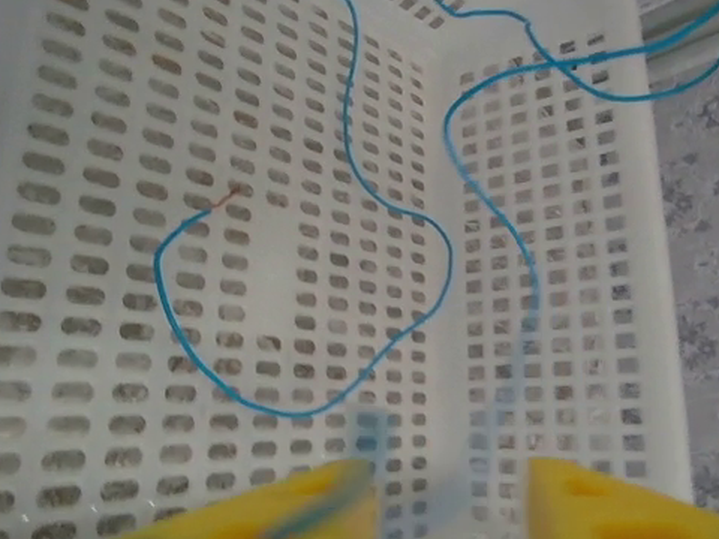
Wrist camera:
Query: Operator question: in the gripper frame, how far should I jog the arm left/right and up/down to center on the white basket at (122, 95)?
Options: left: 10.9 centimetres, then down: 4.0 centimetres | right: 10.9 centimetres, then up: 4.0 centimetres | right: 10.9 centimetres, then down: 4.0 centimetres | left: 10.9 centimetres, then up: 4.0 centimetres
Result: left: 10.9 centimetres, then up: 4.0 centimetres
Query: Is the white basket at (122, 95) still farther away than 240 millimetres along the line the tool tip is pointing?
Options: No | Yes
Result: No
